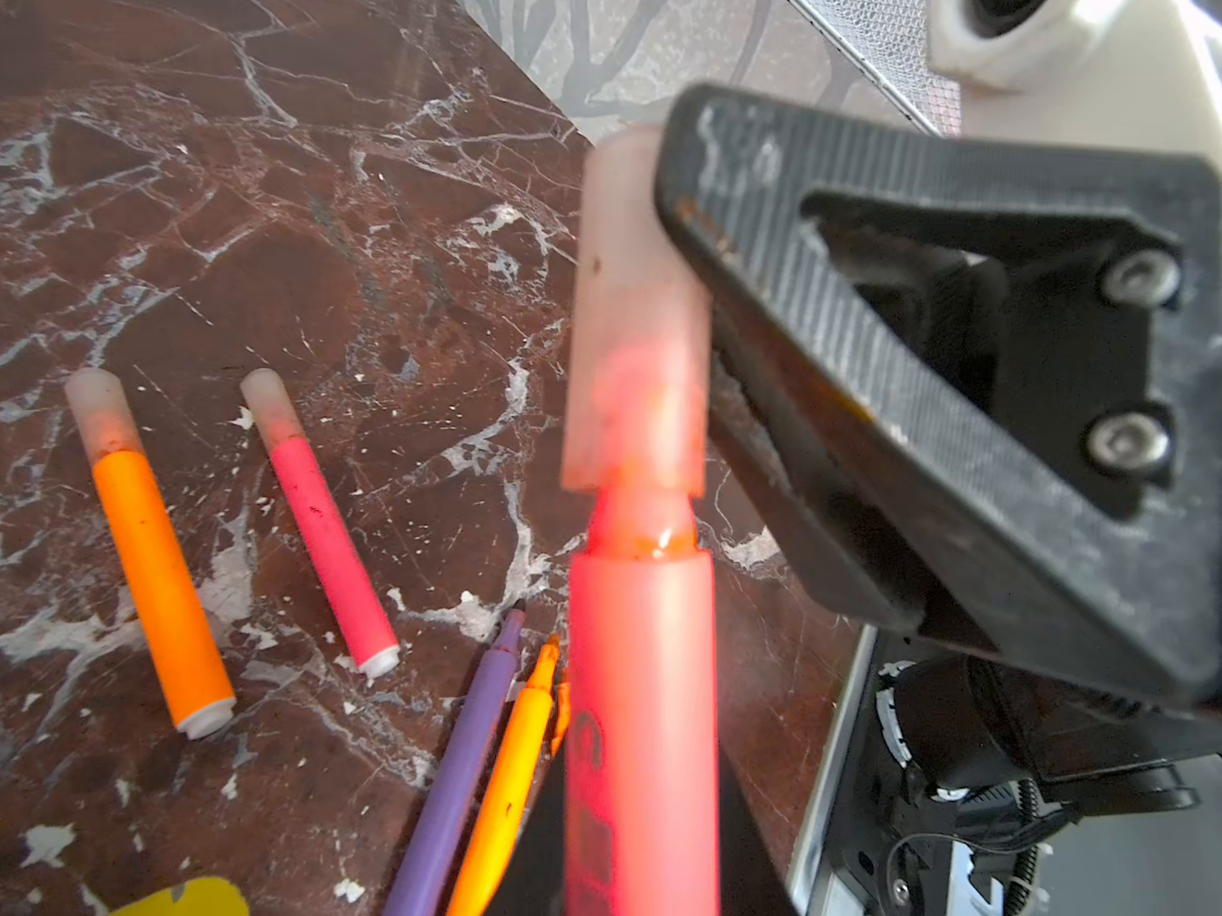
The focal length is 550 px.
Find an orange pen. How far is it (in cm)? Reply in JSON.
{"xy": [194, 680], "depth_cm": 17.6}
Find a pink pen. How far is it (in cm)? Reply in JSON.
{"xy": [340, 568], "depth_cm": 21.5}
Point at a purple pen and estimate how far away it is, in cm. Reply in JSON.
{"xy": [438, 832], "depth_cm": 18.9}
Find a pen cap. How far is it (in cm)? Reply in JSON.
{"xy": [97, 399], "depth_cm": 20.3}
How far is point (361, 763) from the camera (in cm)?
19.7
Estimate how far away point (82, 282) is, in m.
0.235
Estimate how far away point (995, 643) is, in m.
0.081
